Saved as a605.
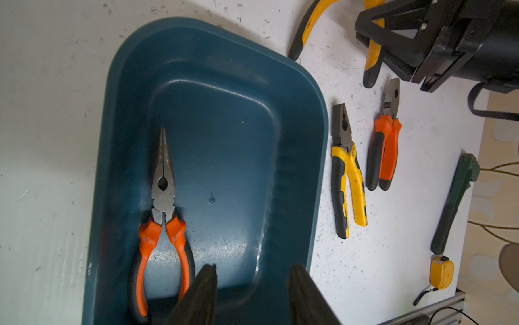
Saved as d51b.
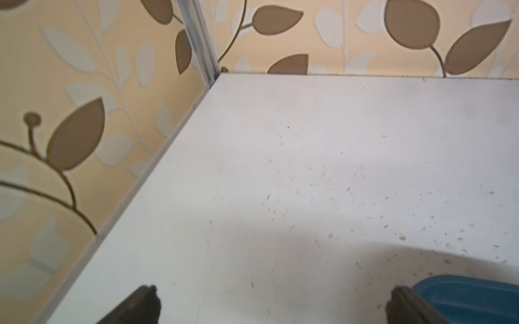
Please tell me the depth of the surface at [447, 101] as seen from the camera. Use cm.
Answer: 38.9
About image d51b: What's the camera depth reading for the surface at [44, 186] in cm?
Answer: 32.4
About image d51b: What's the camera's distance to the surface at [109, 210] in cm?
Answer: 41.5
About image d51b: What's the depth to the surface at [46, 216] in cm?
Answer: 33.0
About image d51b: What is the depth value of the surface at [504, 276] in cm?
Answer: 22.3
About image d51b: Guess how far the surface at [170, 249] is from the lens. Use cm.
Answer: 31.1
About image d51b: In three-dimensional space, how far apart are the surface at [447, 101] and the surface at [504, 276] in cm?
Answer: 27.3
